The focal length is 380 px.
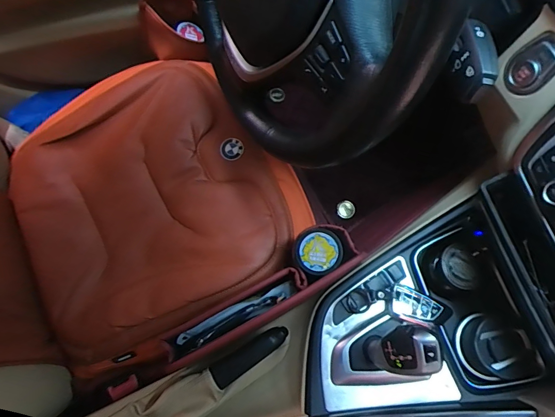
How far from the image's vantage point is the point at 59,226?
0.699 meters

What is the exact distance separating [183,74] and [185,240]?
318mm

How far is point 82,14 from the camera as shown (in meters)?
0.665

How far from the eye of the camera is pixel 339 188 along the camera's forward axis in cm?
84.8

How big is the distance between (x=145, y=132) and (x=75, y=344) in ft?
1.254

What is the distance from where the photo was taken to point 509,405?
45.3cm

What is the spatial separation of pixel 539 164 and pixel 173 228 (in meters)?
0.515

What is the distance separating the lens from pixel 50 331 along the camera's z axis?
636mm

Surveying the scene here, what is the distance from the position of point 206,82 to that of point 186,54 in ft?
0.382

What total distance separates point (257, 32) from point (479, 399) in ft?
1.615

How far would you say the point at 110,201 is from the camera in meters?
0.691

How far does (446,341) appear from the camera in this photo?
484mm

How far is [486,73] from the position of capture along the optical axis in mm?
263

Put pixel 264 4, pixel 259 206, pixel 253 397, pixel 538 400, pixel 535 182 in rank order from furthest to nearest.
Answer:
pixel 259 206
pixel 253 397
pixel 538 400
pixel 535 182
pixel 264 4

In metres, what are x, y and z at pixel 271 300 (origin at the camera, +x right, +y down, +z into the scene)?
(-0.009, 0.131, 0.537)

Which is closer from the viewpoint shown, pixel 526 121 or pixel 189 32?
pixel 526 121

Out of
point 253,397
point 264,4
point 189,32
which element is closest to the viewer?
point 264,4

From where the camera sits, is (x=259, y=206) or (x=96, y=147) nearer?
(x=259, y=206)

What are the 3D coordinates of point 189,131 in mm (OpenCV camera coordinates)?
(-153, -134, 659)

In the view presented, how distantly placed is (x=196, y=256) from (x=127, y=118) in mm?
306

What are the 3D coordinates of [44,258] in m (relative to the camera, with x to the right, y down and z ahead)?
(-0.421, 0.091, 0.681)

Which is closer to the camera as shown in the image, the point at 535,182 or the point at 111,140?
the point at 535,182

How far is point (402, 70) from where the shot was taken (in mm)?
227
